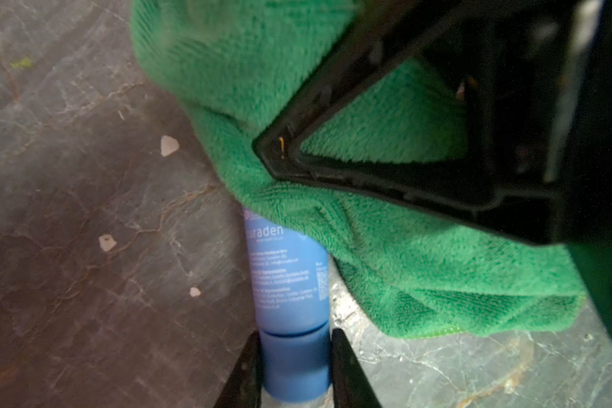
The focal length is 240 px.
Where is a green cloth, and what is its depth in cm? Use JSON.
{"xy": [435, 277], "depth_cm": 8.0}
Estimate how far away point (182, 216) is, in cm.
10.8
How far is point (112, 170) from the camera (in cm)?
10.6
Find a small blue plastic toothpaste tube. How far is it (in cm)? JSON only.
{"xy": [287, 258], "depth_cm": 8.3}
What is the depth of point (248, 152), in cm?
8.0
